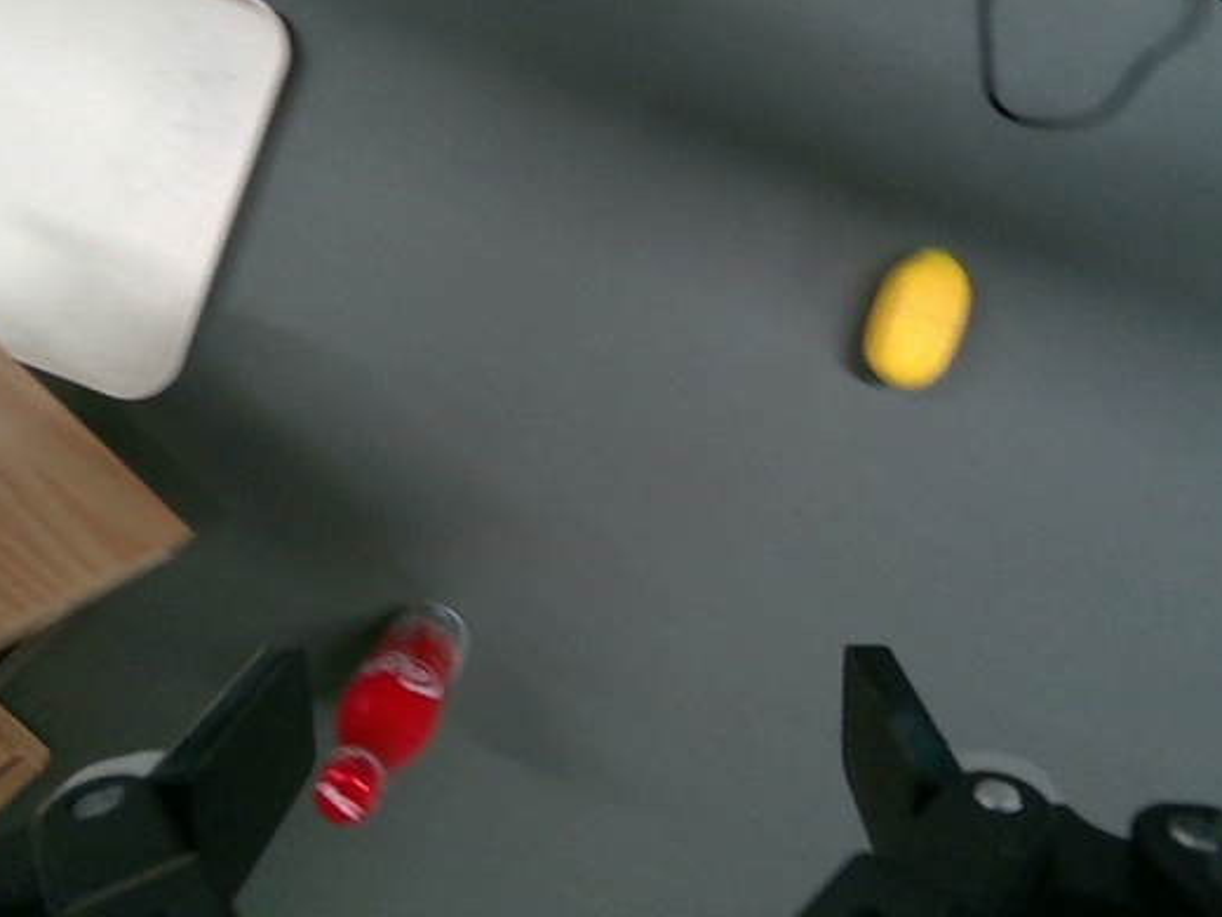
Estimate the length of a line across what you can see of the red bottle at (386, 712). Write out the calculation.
Real size ~ 5.3 cm
Endpoints: (344, 691), (430, 735)
Size in pixels = sqrt((430 - 344)**2 + (735 - 691)**2) = 97 px
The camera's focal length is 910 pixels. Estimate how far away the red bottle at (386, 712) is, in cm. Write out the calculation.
Distance = focal length * real size / size in pixels = 910 * 5.3 / 97 = 49.7 cm
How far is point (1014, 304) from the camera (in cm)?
59.7
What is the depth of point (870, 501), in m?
0.607
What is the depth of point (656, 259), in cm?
58.8
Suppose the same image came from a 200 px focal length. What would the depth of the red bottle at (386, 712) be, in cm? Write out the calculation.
Distance = focal length * real size / size in pixels = 200 * 5.3 / 97 = 10.9 cm
